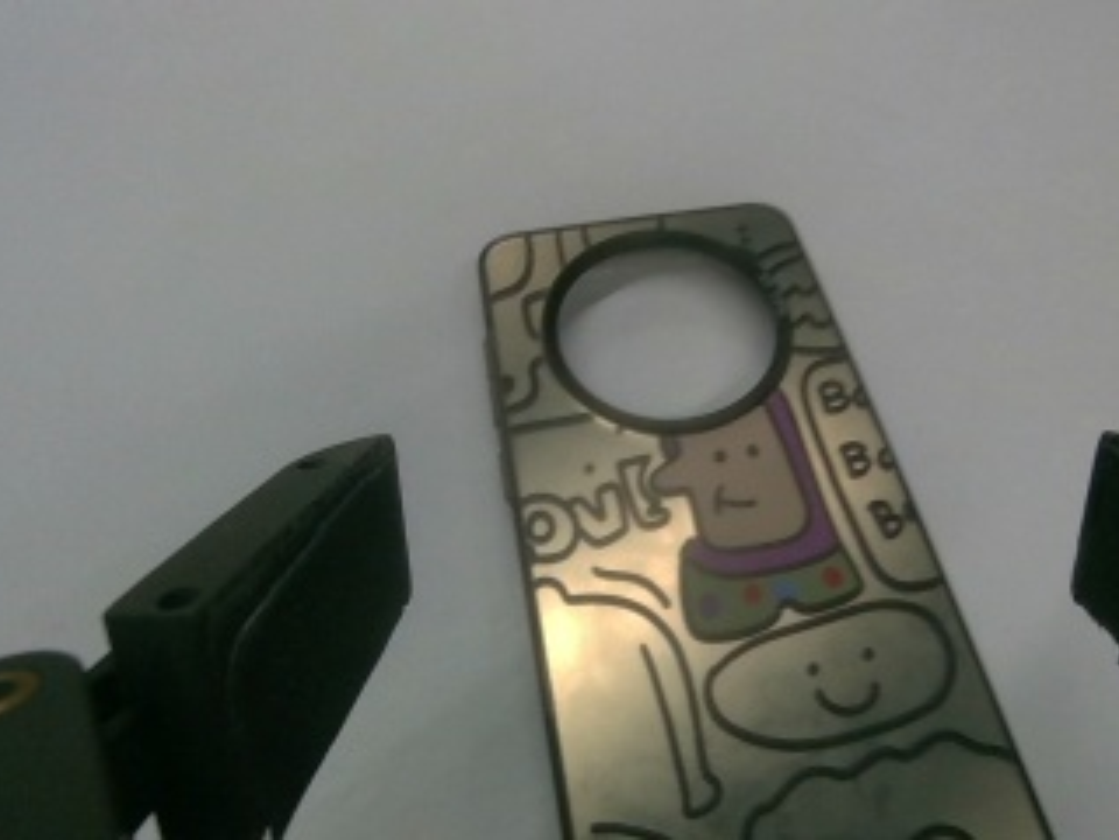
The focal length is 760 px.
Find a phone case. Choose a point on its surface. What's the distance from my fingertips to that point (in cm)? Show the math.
Where the fingertips would meet: pixel (730, 463), depth ≈ 11.2 cm
Phone case: pixel (771, 705), depth ≈ 13.3 cm
Ahead = object depth - fingertip depth = 13.3 - 11.2 = 2.1 cm
Right of the fingertips ≈ 0.9 cm
Down from the fingertips ≈ 4.4 cm
Straight-line distance = sqrt(ahead^2 + right^2 + down^2) = sqrt(2.1^2 + 0.9^2 + 4.4^2) = 5.0 cm
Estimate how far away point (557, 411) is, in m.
0.159
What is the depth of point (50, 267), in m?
0.187
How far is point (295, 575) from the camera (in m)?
0.069
